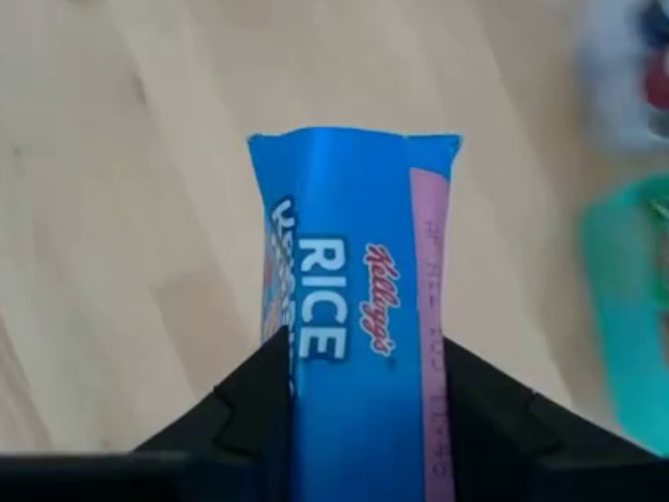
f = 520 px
Estimate the distance from the camera to point (361, 243). Measure in centimetres. No need to be exact.
9

Estimate the distance from the camera to point (394, 57). Measure in centimetres. No need to be exact.
37

Estimate the distance from the camera to point (372, 66). Measure in centimetres. No need to be exact.
37

